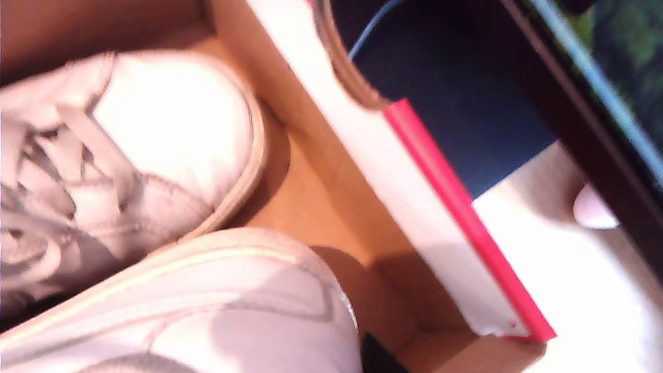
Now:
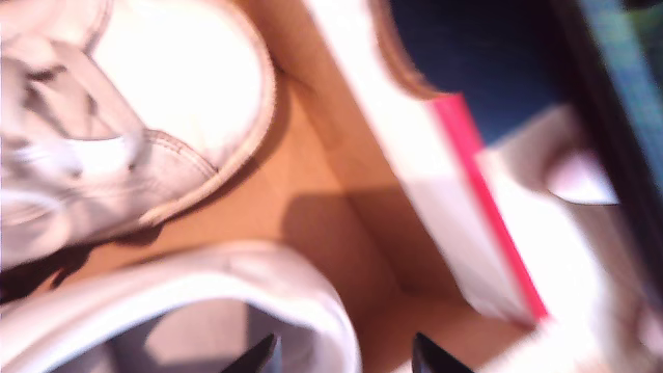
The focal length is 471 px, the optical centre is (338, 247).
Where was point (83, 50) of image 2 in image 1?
[83, 110]
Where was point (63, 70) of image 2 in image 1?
[64, 127]
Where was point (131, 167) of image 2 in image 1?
[122, 207]
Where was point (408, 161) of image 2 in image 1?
[382, 180]
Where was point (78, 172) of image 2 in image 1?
[71, 214]
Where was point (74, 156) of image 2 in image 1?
[68, 199]
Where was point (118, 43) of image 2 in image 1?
[116, 101]
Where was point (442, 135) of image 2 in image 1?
[401, 145]
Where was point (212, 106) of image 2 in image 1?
[202, 151]
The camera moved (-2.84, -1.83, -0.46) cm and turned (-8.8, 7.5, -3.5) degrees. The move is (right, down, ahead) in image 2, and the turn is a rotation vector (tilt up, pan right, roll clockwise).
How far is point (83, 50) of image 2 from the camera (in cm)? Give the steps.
Same point in image 1: (83, 110)
Lens distortion: small
Without the rotation = (83, 110) rotated by (8.8, -7.5, 3.5) degrees = (-11, -10)
Parallax in x = -11 - 83 = -94 px
Pixels from centre = -11 - 338 = -349 px
Depth = (focal length * move right - pixels from centre * move ahead) / parallax = (471 * (-2.84) - (-349) * (-0.46)) / (-94) = (-1337.64 - 160.54) / (-94) = -1498.18 / (-94) = 15.9 cm
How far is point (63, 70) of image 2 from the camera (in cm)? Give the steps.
Same point in image 1: (64, 127)
Lens distortion: small
Without the rotation = (64, 127) rotated by (8.8, -7.5, 3.5) degrees = (-34, 9)
Parallax in x = -34 - 63 = -97 px
Pixels from centre = -34 - 338 = -372 px
Depth = (focal length * move right - pixels from centre * move ahead) / parallax = (471 * (-2.84) - (-372) * (-0.46)) / (-97) = (-1337.64 - 171.12) / (-97) = -1508.76 / (-97) = 15.6 cm
